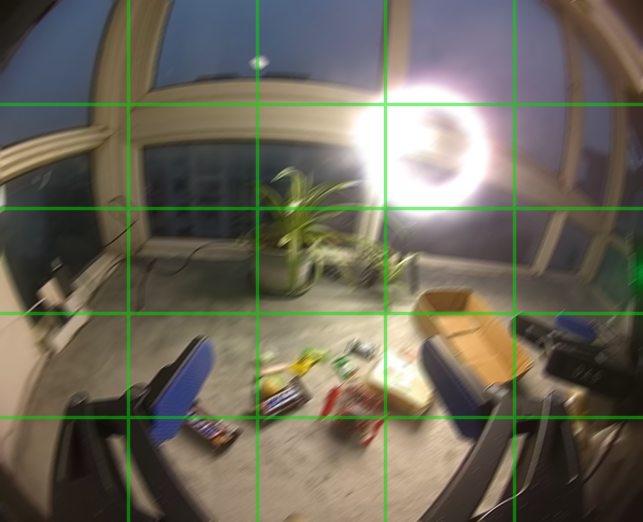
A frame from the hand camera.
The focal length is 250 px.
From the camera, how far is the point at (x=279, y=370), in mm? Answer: 362
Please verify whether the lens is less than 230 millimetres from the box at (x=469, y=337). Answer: Nope.
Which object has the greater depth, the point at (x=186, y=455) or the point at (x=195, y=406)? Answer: point at (x=195, y=406)
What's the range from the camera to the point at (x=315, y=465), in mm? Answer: 235
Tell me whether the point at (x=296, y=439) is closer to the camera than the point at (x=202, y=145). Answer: Yep.
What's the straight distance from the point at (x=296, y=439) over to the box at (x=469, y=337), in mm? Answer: 417
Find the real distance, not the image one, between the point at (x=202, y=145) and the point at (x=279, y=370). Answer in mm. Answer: 564
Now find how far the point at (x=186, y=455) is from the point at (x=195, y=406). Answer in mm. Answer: 74
